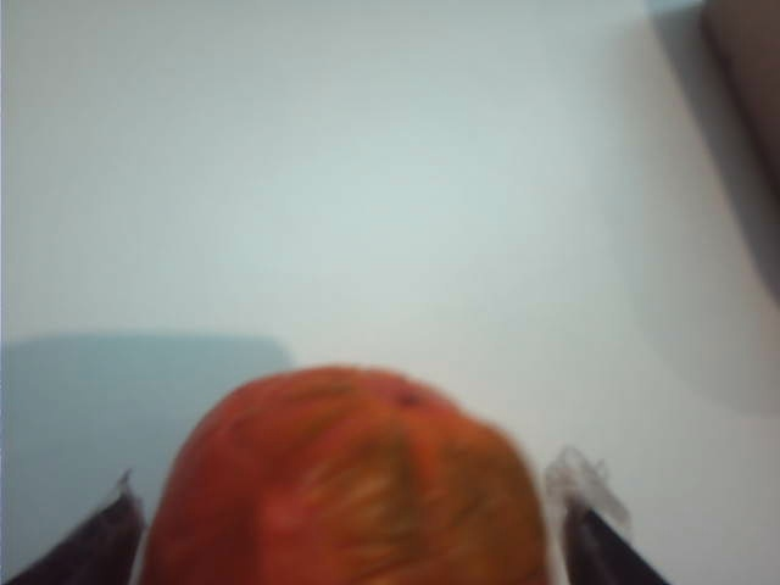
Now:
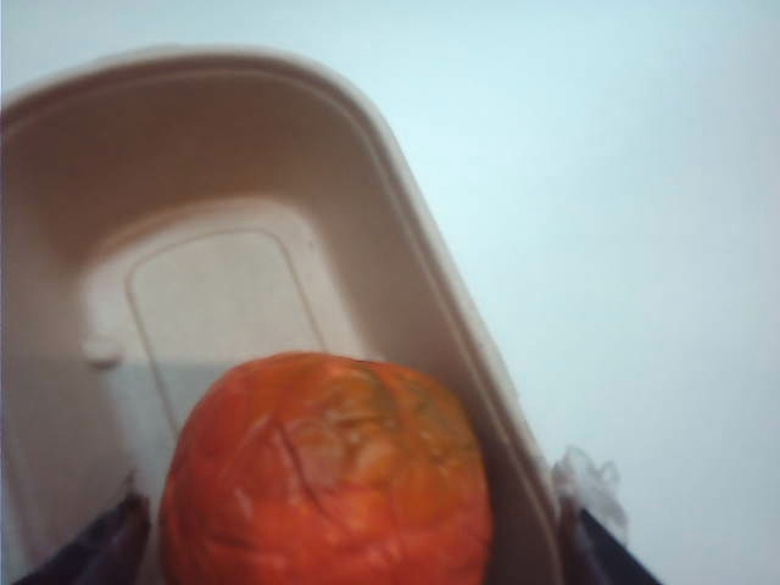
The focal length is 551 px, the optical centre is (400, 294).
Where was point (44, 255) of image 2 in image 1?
out of view
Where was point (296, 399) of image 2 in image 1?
moved
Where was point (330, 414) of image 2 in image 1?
moved
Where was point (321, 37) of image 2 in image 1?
out of view
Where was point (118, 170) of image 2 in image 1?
out of view
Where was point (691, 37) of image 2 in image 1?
out of view
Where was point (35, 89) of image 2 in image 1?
out of view
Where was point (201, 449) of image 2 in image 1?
on the gripper
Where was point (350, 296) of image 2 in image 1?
out of view
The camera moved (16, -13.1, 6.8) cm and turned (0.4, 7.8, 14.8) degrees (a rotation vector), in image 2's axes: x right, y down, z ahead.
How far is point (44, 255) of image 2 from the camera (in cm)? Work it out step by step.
In image 1: out of view, so can't triangulate
Estimated depth ~ 15.3 cm
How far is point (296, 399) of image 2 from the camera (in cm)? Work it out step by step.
In image 1: it moved, so can't triangulate
Estimated depth ~ 10.3 cm
